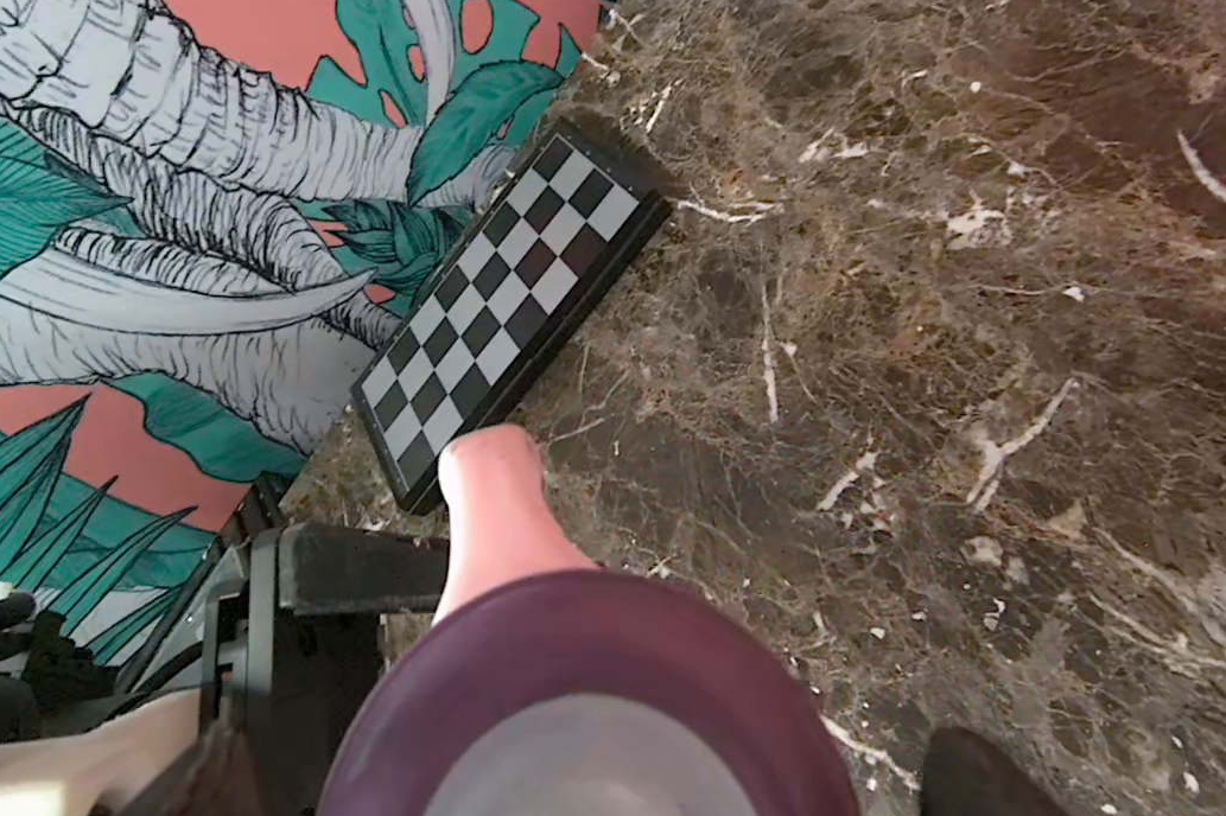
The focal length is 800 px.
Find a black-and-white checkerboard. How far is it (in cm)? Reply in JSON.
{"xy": [577, 208], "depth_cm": 58.2}
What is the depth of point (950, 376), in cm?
39.8
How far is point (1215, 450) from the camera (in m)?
0.320
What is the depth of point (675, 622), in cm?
9.3
